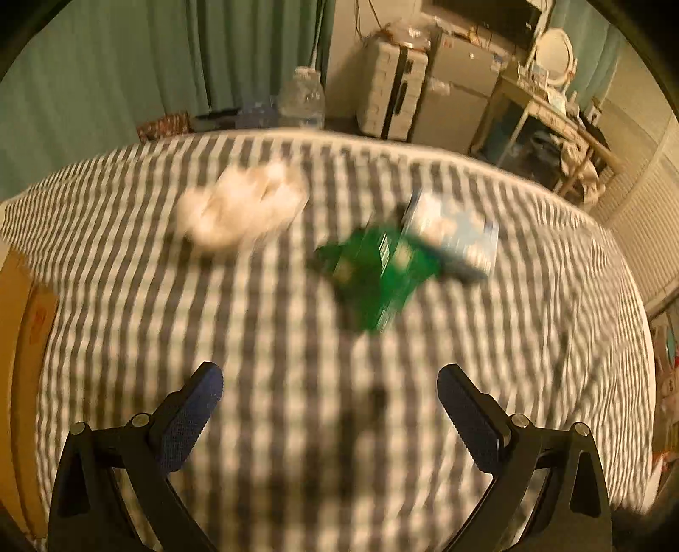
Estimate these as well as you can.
How far away does point (134, 375) sit from the point where this was shot?

12.6 centimetres

How far away does point (136, 149) sit from the point where this was shot?

19.5 centimetres

How far away does point (197, 390) sit from the point where this was shot?

8.3 centimetres

